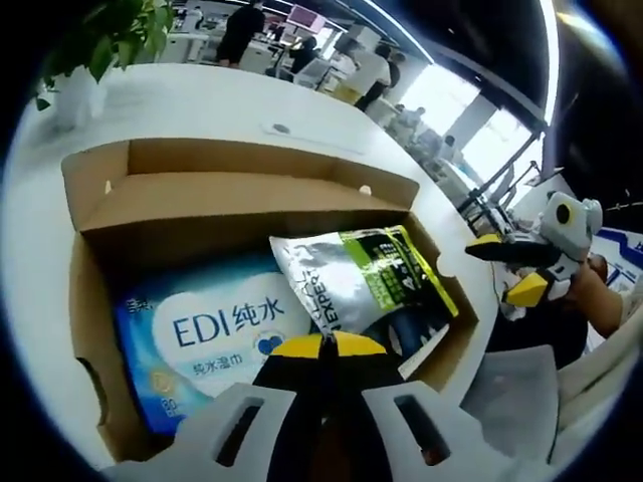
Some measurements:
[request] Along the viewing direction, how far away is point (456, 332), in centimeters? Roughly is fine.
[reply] I'd estimate 18 cm.
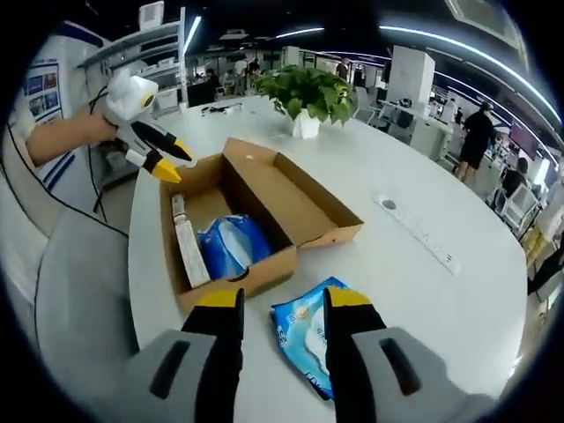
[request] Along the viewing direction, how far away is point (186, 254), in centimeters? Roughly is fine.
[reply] I'd estimate 23 cm.
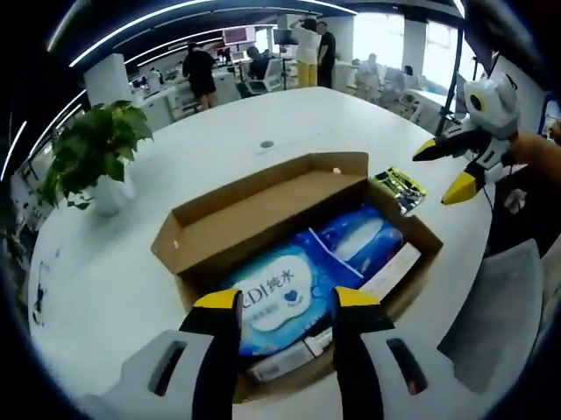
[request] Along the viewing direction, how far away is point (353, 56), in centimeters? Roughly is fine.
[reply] I'd estimate 327 cm.
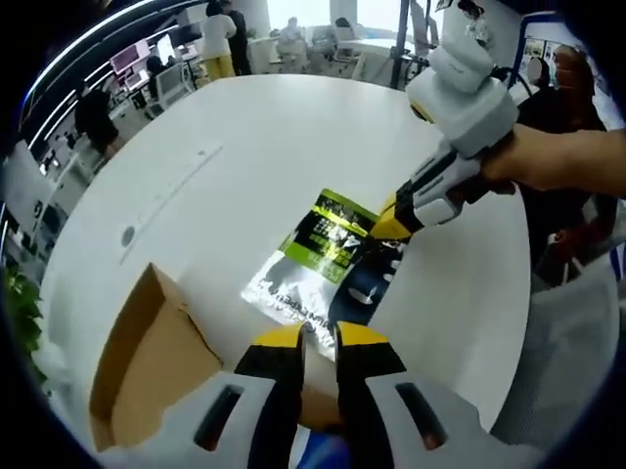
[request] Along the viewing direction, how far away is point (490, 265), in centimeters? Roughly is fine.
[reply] I'd estimate 19 cm.
